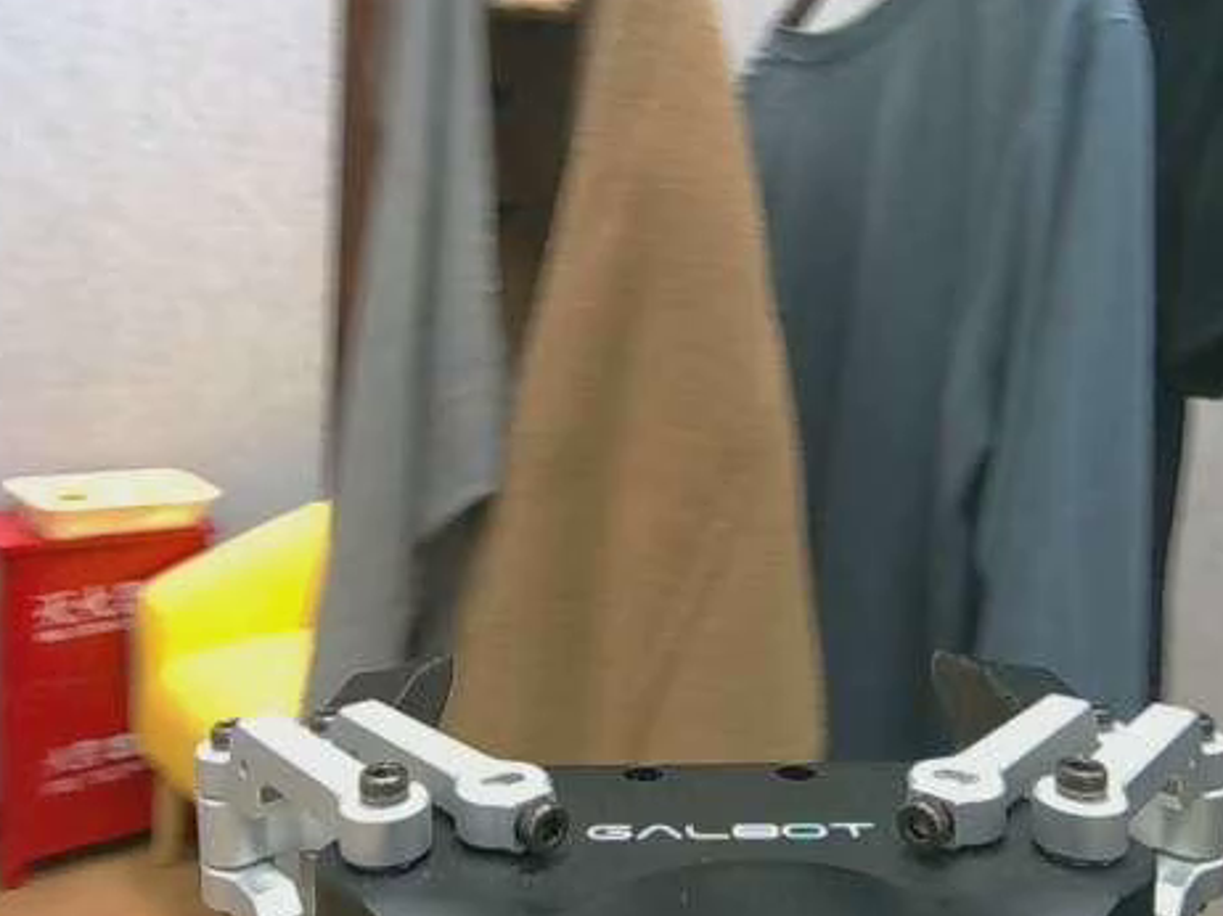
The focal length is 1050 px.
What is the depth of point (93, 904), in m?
1.676
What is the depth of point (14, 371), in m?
1.774
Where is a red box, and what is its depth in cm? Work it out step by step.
Location: (64, 771)
Opposite edges: (90, 538), (90, 845)
Size in the image = 845 - 538 = 307 px
Physical size ~ 53.3 cm
Distance = focal length * physical size / size in the image = 1050 * 53.3 / 307 = 182.3 cm
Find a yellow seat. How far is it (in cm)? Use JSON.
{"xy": [228, 618], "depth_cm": 169.7}
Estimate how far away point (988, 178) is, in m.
0.510
